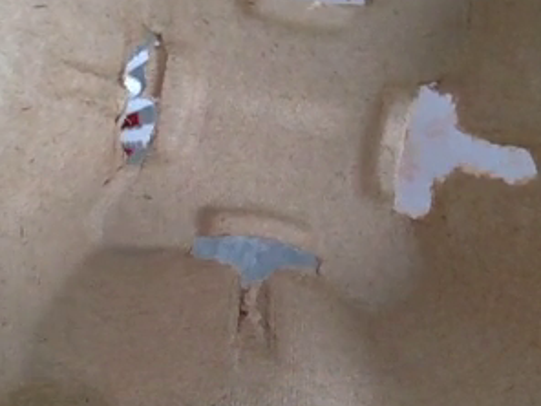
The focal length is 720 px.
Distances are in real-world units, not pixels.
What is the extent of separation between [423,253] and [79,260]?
0.053 metres

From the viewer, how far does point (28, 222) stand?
9.8cm

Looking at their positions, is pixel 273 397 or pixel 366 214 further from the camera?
pixel 366 214

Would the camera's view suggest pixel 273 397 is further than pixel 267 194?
No

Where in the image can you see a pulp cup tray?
(284, 178)

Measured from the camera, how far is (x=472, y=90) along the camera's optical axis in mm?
110

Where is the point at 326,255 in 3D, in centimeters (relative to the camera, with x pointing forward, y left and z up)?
(11.4, -0.9, -0.8)

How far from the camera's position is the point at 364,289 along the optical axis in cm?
11.4

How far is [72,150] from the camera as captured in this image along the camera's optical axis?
10.2 cm

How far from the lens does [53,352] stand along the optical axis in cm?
9.6

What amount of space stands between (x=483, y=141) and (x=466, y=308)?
2.5 centimetres

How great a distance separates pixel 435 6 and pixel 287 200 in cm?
3.6

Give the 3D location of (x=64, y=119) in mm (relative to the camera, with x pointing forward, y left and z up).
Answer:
(101, 29, 12)

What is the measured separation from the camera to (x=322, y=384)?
96 millimetres

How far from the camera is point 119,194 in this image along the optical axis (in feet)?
0.362

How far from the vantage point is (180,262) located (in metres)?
0.110

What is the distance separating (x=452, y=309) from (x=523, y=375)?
0.015 meters
